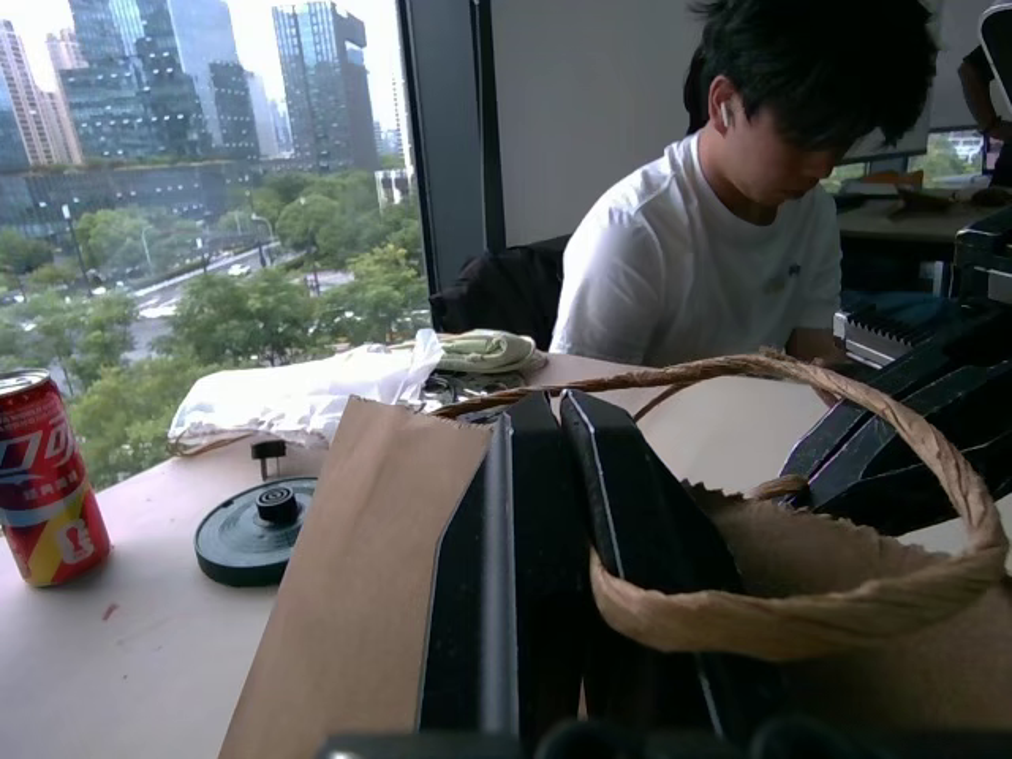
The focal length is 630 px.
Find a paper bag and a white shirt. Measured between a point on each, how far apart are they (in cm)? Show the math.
Paper bag: pixel (339, 660), depth ≈ 10.0 cm
White shirt: pixel (672, 280), depth ≈ 83.5 cm
Offset across the image ≈ 31.2 cm
Depth offset = 83.5 - 10.0 = 73.5 cm
Distance = sqrt(offset across the image^2 + depth offset^2) = sqrt(31.2^2 + 73.5^2) = 79.8 cm
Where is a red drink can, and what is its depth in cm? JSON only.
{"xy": [54, 528], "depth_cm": 41.3}
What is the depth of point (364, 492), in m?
0.121
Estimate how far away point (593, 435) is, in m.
0.073
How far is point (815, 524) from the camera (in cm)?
8.4
